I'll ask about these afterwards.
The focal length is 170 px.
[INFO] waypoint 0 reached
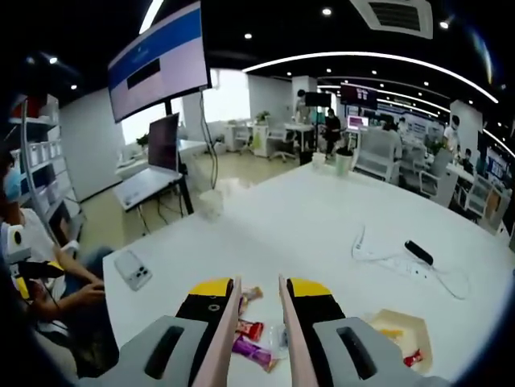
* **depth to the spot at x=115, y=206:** 2.26 meters
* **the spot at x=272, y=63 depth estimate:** 3.56 meters
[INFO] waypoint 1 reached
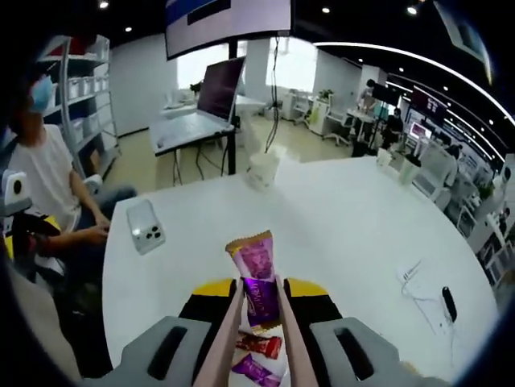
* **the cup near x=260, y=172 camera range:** 0.41 meters
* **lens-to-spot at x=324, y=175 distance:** 0.55 meters
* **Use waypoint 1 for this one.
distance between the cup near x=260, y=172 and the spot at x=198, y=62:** 4.20 meters
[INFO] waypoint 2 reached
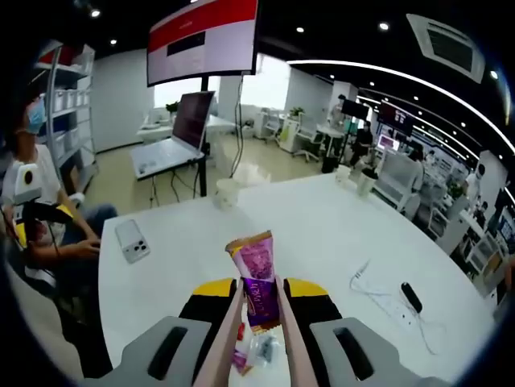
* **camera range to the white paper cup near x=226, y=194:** 0.49 meters
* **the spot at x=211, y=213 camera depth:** 0.50 meters
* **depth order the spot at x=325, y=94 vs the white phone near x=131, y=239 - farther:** the spot at x=325, y=94
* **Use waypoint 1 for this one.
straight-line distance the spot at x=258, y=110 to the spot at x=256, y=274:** 4.72 meters
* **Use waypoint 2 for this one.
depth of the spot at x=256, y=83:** 4.13 meters
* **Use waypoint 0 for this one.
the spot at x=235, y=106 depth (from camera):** 4.71 meters
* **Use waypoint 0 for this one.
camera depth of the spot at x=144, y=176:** 0.66 meters
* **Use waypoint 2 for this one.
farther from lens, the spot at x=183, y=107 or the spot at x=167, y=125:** the spot at x=167, y=125
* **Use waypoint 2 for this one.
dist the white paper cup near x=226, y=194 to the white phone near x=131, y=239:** 0.30 meters
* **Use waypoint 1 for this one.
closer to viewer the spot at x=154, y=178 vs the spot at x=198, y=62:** the spot at x=154, y=178
